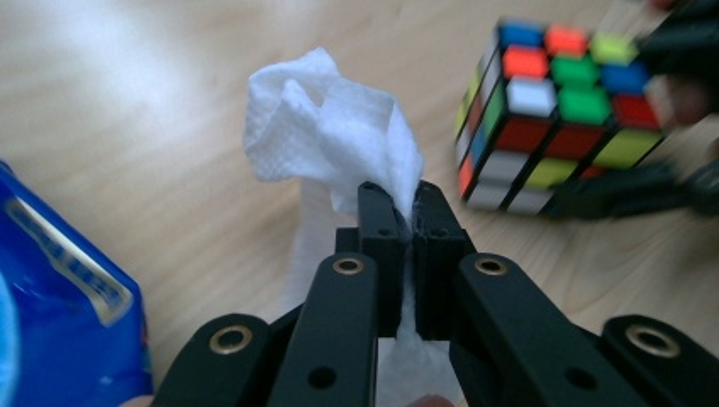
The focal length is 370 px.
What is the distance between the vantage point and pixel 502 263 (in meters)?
0.074

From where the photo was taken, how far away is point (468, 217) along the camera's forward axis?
0.536 ft

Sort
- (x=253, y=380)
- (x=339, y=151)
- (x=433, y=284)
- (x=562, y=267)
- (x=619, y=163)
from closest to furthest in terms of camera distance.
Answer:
(x=253, y=380)
(x=433, y=284)
(x=339, y=151)
(x=619, y=163)
(x=562, y=267)

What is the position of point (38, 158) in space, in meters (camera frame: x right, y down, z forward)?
(-0.150, -0.021, 0.170)

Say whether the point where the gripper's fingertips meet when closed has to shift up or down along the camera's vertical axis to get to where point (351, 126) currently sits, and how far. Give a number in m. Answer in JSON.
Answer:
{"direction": "up", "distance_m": 0.025}

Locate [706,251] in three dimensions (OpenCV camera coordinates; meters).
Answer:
(0.153, 0.021, 0.161)

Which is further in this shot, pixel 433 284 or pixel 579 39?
pixel 579 39

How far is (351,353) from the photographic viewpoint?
0.052m

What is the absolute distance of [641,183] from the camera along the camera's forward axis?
12.6cm

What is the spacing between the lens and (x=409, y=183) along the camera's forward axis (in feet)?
0.330

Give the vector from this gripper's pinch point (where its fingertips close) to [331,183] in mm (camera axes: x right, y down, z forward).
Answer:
(-19, -8, 10)

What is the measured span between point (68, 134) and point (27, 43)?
0.095 m

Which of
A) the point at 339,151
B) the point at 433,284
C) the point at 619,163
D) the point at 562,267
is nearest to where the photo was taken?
the point at 433,284

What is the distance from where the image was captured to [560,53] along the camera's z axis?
0.452 feet

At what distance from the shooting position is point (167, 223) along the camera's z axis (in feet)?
0.504

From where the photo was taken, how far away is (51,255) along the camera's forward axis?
116 mm

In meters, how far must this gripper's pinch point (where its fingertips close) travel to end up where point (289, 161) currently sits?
0.039

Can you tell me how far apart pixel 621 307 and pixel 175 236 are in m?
0.180

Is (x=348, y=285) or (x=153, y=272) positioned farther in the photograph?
(x=153, y=272)

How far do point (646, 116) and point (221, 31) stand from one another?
0.239 meters

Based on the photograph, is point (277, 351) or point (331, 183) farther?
point (331, 183)

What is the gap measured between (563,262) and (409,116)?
4.14 inches

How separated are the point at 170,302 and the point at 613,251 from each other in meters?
0.181

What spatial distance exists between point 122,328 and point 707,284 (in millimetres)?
219

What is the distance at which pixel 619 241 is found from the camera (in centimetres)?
16.1

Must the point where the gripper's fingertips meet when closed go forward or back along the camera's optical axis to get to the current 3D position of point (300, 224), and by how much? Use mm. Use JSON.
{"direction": "forward", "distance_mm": 44}

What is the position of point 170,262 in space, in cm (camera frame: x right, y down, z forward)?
(-7.4, 2.3, 14.3)
